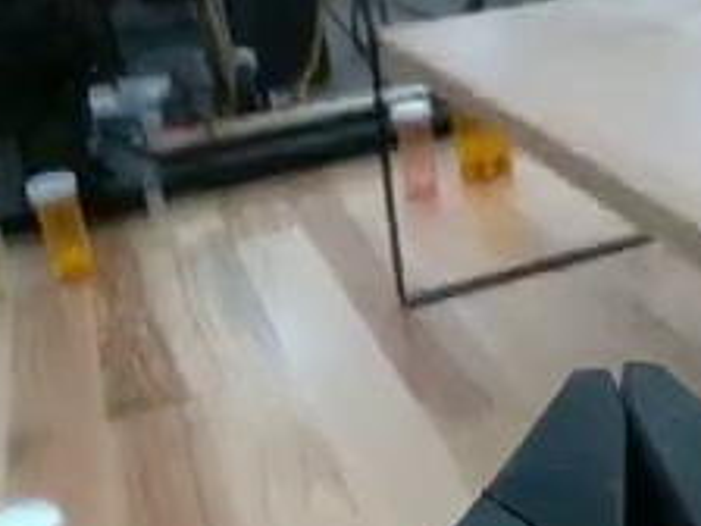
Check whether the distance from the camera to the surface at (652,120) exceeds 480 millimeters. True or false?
false
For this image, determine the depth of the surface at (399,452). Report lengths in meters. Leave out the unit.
0.426
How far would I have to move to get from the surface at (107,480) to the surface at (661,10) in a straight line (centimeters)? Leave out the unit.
31.5
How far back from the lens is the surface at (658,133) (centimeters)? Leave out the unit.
29.5
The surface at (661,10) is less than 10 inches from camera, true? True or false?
false
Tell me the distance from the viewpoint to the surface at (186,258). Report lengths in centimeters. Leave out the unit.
64.8
